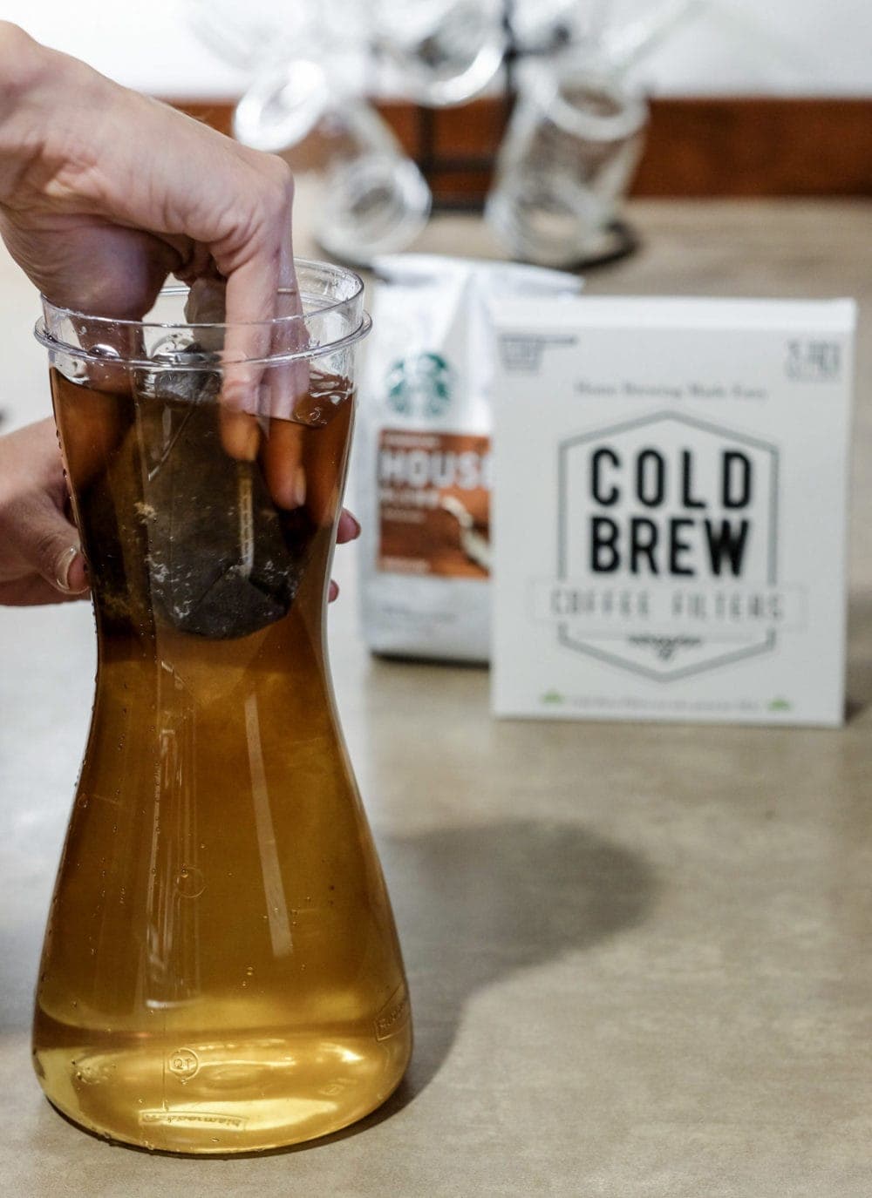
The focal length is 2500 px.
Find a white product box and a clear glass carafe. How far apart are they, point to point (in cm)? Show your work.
White product box: at (671, 511), depth ~ 105.5 cm
Clear glass carafe: at (214, 747), depth ~ 78.5 cm
Difference across the image ~ 18.9 cm
Depth difference = 105.5 - 78.5 = 27.0 cm
Distance = sqrt(difference across the image**2 + depth difference**2) = sqrt(18.9**2 + 27.0**2) = 33.0 cm
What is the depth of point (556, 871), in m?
0.953
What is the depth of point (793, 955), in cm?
90.4
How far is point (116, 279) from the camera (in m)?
0.795
